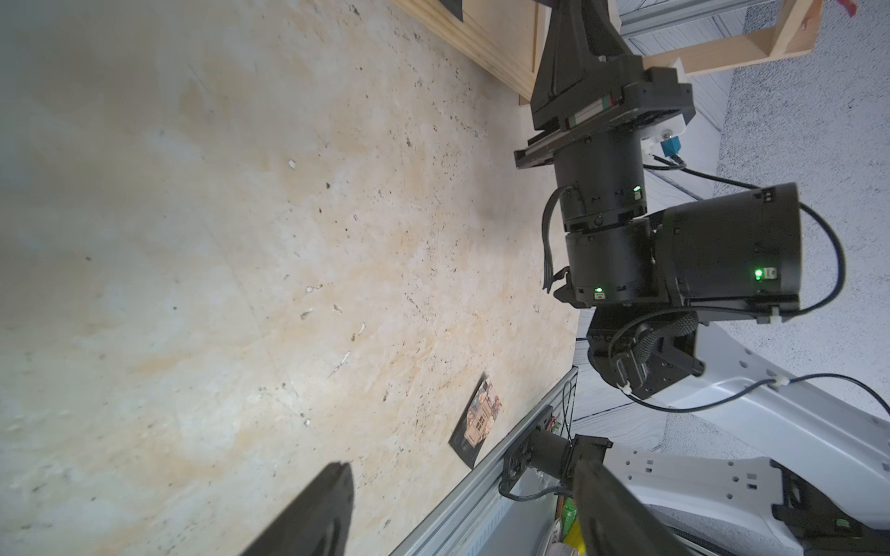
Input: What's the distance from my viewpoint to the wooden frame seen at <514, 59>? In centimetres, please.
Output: approx. 28.5cm
